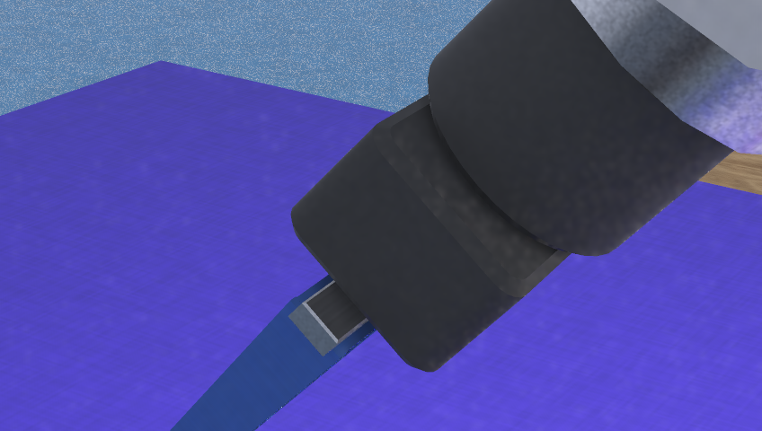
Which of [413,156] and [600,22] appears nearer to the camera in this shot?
[600,22]

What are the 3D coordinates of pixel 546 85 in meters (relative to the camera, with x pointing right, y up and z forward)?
(0.034, 0.026, 0.352)

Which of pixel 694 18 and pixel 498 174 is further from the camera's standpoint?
pixel 498 174

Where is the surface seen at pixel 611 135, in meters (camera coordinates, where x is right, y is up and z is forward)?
(0.047, 0.016, 0.350)

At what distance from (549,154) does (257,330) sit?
0.801 meters

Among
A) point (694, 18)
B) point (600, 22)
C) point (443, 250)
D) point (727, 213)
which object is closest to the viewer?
point (694, 18)

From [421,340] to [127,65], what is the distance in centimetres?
431.3

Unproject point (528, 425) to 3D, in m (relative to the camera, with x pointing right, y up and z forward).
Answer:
(0.088, -0.125, 1.032)

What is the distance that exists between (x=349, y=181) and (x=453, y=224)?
24 millimetres

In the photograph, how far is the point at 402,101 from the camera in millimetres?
4377

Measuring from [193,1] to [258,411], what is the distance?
4943 mm

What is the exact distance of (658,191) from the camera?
1.192 ft

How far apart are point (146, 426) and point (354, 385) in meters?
0.135

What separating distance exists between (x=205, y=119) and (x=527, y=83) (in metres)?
1.215

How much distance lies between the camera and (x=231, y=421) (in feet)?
1.314

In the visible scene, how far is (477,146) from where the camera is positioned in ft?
1.192

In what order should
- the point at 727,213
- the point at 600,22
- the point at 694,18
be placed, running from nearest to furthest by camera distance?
1. the point at 694,18
2. the point at 600,22
3. the point at 727,213

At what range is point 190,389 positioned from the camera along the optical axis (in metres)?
1.062

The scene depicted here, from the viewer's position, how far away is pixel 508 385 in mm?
1080

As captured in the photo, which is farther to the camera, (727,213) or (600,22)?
(727,213)

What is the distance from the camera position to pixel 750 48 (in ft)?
1.016

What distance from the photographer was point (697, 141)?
352 mm

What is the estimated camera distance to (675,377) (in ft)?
3.602
